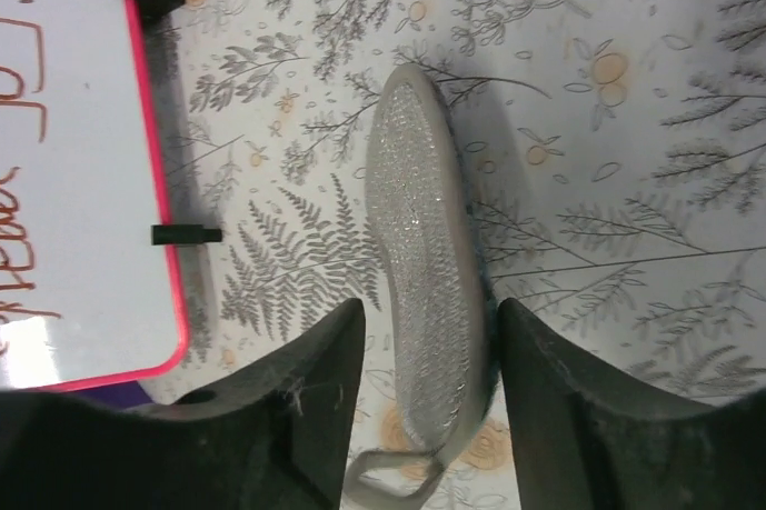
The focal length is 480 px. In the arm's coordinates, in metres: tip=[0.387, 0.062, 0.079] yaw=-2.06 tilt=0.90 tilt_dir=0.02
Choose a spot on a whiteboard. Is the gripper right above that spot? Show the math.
Whiteboard: pixel (72, 321)
Where the gripper would land: (446, 301)
Gap right in the image ≈ -0.268 m
Gap up in the image ≈ -0.045 m
Image right, in the arm's axes = (cos(yaw), sin(yaw)) = (cos(-2.06), sin(-2.06)) = (-0.470, -0.883)
Image up, in the arm's axes = (-sin(yaw), cos(yaw)) = (0.883, -0.470)
Move = gap right * image right + gap up * image up = -0.268 * (-0.470, -0.883) + (-0.045) * (0.883, -0.470) = (0.086, 0.258) m
Target = tip + move = (0.387, 0.062) + (0.086, 0.258) = (0.473, 0.320) m
Distance to move = sqrt(0.086^2 + 0.258^2) = 0.272 m
Lined up (within 0.02 m)? 0.272 >= 0.02, so no
